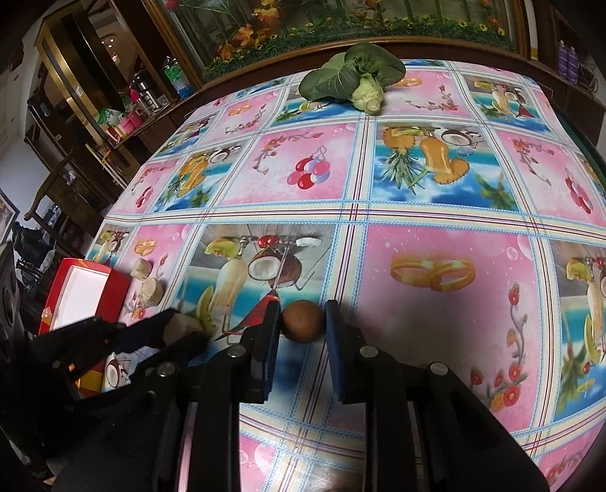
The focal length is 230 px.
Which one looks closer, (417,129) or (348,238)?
(348,238)

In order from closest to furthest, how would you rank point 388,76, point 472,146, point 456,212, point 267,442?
point 267,442, point 456,212, point 472,146, point 388,76

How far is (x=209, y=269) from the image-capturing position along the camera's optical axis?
6.97 inches

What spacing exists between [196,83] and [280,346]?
4.838ft

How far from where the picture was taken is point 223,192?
0.758 feet

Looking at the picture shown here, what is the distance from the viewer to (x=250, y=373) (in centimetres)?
7.0

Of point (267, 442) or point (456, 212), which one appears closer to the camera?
point (267, 442)

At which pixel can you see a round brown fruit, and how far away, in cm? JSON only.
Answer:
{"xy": [302, 320], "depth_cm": 10.8}

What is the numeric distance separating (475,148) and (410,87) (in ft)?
0.53

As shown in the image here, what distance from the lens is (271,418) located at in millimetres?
104

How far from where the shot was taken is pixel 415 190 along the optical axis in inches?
6.08

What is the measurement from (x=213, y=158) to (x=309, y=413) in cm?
31.4

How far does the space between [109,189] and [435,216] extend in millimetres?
3714

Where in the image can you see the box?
(81,291)

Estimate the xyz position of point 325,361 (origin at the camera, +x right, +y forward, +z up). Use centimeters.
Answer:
(1.4, 11.5, -6.0)

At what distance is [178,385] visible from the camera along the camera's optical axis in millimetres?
60

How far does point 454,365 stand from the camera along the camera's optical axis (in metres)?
0.09

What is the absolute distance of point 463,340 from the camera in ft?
0.31

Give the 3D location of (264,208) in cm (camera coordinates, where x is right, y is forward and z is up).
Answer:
(-3.1, 19.4, 3.5)
